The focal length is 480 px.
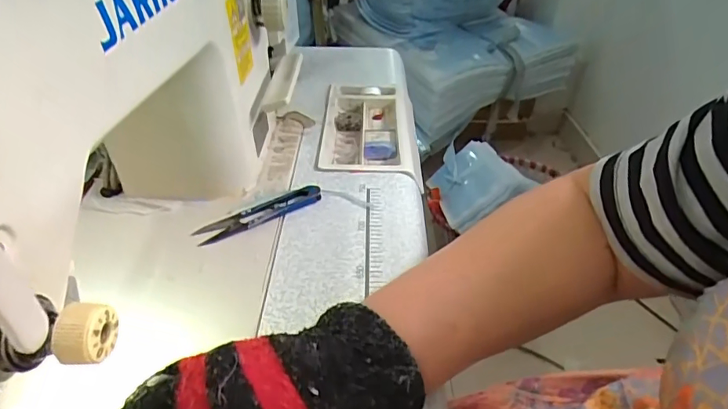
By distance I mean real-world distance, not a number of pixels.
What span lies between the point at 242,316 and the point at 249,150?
15.5 cm

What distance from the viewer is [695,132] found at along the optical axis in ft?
0.905

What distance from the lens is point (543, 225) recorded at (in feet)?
1.001

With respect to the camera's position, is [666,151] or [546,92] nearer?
[666,151]

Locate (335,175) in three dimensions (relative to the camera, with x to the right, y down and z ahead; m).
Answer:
(-0.026, -0.027, 0.440)

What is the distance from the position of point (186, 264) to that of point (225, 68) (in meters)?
0.147

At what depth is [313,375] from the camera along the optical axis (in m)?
0.219

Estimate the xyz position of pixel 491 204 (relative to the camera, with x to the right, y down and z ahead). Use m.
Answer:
(0.284, 0.001, 1.072)

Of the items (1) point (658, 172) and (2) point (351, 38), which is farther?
(2) point (351, 38)

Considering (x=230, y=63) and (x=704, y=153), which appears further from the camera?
(x=230, y=63)

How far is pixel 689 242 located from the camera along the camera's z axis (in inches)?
10.50

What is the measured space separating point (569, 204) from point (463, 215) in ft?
2.576

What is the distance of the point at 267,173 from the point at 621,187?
0.284 meters

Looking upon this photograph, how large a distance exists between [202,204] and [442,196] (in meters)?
0.889

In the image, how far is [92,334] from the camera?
15.1 centimetres

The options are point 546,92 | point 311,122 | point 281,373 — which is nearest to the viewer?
point 281,373

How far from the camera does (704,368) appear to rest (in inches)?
8.69

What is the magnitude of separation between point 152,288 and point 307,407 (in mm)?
183

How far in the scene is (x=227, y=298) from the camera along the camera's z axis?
13.09 inches

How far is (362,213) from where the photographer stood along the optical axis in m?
0.400

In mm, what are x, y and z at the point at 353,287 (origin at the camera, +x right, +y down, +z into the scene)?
(-7, 58, 337)

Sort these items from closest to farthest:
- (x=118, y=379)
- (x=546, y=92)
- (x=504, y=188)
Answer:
1. (x=118, y=379)
2. (x=504, y=188)
3. (x=546, y=92)

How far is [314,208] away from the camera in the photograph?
1.323 feet
